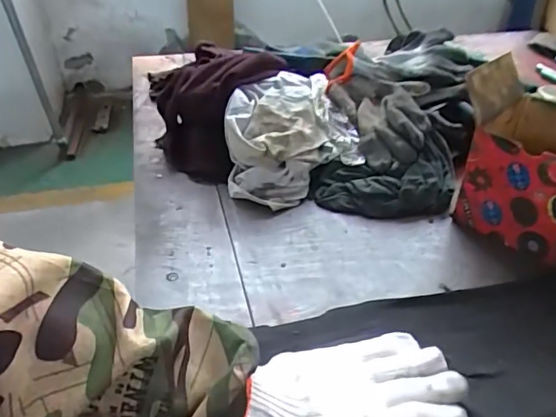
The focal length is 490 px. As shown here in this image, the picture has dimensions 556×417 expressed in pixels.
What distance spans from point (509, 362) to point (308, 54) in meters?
0.563

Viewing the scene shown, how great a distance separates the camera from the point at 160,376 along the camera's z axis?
0.285 m

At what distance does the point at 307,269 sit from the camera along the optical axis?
516mm

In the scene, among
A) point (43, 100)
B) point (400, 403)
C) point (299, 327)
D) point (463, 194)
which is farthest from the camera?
point (43, 100)

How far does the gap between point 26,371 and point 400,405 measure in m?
0.244

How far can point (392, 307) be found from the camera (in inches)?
18.72

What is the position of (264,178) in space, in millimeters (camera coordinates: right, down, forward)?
(-16, -37, 613)

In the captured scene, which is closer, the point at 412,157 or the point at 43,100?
the point at 412,157

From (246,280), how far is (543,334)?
0.929 feet

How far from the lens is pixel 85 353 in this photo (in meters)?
0.278

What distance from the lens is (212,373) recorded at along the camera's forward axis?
30.0cm

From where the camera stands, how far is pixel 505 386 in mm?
406

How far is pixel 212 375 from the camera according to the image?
0.981 feet

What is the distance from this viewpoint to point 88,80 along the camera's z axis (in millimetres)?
2150

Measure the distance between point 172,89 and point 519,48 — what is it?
2.987 ft

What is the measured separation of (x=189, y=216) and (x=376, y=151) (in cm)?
25.3

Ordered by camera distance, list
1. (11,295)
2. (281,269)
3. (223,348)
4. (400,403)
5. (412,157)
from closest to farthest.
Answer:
(11,295), (223,348), (400,403), (281,269), (412,157)

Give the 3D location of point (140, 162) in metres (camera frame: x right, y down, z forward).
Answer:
(-0.191, -0.064, 0.680)

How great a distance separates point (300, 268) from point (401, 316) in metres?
0.115

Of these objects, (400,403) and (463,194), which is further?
(463,194)

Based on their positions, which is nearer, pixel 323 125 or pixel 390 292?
pixel 390 292

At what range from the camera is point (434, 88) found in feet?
2.394

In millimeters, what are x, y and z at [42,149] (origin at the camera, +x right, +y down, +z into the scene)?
(-892, -224, 1859)
